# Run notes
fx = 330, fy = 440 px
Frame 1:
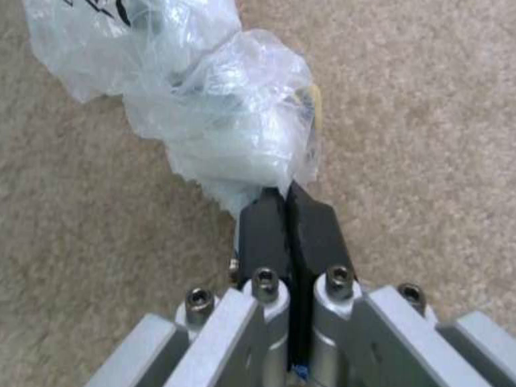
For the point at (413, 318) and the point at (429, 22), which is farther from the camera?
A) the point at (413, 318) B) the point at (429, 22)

B)

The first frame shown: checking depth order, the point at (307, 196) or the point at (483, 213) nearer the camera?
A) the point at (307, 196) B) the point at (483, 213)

A)

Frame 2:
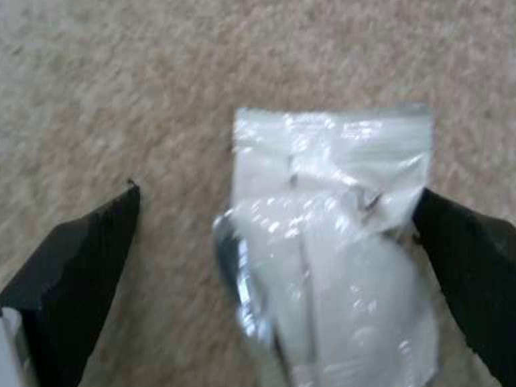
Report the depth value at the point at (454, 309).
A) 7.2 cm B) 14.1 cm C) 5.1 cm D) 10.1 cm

D)

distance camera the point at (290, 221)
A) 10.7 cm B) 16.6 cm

A)

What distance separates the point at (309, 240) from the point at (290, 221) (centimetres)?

0.8 cm

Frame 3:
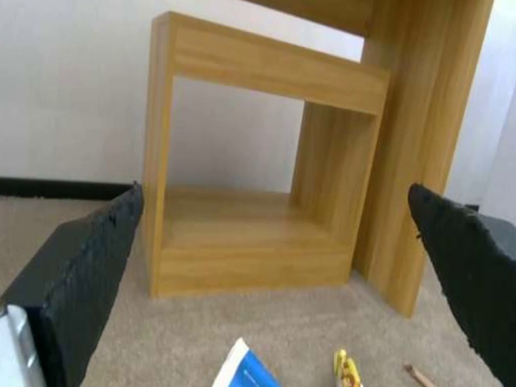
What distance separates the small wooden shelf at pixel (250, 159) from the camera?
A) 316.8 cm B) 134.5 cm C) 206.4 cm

B)

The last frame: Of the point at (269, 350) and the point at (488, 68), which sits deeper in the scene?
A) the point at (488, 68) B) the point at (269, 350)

A)

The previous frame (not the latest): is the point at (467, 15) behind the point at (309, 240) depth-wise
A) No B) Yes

B)

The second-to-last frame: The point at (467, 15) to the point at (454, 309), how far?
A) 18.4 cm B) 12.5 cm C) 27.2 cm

B)

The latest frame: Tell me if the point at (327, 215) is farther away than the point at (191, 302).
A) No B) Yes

B)

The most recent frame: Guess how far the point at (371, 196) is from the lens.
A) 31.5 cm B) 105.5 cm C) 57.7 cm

B)

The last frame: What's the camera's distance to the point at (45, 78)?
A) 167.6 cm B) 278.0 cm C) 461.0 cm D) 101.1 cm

D)

